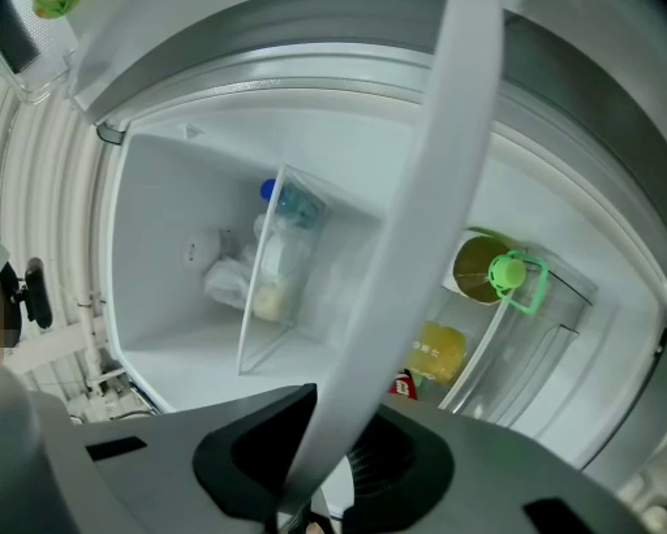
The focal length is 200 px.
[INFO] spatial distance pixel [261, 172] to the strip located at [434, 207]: 39.5 centimeters
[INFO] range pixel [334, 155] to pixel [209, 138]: 18.5 centimeters
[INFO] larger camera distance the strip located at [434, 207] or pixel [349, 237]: Pixel [349, 237]
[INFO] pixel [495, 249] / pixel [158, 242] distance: 56.3 centimeters
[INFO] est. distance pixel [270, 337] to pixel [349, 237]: 36.2 centimeters
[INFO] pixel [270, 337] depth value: 51.9 centimeters
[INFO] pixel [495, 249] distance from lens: 21.4 centimeters
